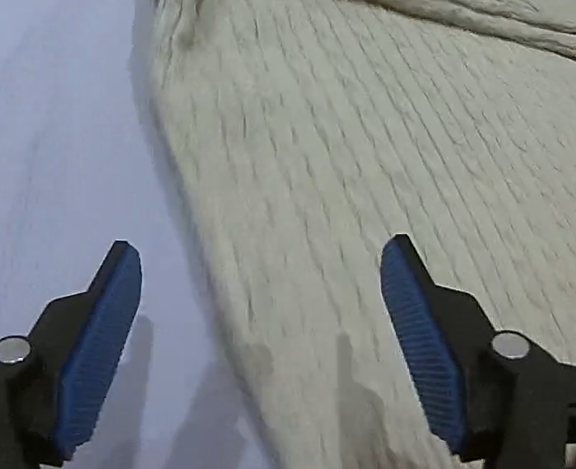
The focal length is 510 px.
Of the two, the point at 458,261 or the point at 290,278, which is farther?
the point at 458,261

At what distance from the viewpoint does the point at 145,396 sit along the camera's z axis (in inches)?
5.90

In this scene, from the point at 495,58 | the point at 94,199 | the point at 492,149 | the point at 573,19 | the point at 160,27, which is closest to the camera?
the point at 94,199

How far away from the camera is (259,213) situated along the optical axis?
0.193 m

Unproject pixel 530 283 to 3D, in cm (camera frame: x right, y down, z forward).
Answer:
(12.2, 3.0, 23.7)

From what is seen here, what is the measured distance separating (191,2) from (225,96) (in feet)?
0.160

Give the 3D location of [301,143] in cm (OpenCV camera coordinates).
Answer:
(0.6, -4.0, 22.0)

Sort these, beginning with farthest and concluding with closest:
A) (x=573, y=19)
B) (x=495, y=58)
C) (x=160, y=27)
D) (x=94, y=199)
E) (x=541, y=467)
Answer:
(x=573, y=19) → (x=495, y=58) → (x=160, y=27) → (x=94, y=199) → (x=541, y=467)

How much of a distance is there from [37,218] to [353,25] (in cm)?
20.7

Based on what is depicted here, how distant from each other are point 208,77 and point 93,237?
90 mm

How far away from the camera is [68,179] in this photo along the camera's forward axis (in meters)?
0.172

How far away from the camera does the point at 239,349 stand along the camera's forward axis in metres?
0.165

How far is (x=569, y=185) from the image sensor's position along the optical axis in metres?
0.297

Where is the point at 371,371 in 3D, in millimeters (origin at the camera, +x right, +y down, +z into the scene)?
(30, 51, 180)

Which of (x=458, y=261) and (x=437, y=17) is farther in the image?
(x=437, y=17)

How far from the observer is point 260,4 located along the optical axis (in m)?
0.249

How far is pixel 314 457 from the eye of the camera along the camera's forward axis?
154 mm

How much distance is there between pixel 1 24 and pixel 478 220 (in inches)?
9.70

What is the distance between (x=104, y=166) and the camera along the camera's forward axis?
180mm

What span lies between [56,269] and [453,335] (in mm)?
126

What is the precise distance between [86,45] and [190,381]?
0.146 meters

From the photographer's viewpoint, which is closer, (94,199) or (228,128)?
(94,199)

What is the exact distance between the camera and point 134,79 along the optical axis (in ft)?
0.659
